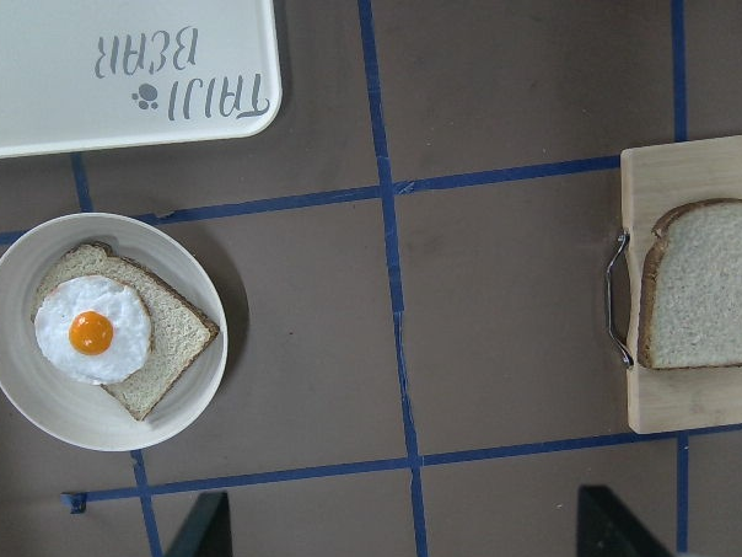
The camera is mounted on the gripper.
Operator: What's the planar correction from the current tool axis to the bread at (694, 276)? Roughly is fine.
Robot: right: 10in, then up: 2in
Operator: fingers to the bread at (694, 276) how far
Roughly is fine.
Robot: 15in
